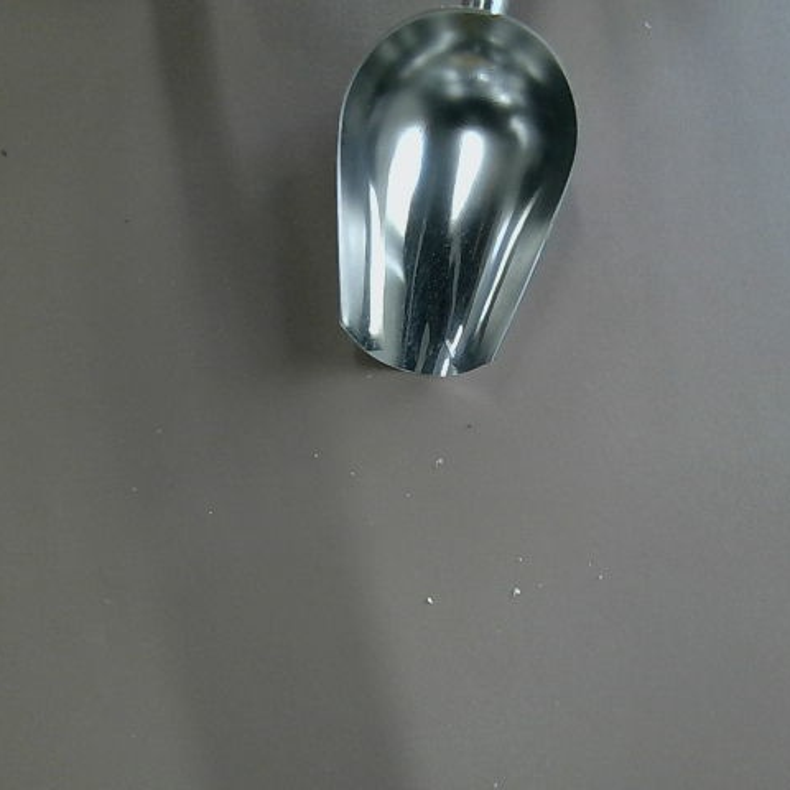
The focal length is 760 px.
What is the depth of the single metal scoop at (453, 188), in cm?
31.5
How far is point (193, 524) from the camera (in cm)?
34.7
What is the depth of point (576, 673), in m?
0.345
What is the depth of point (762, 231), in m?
0.348
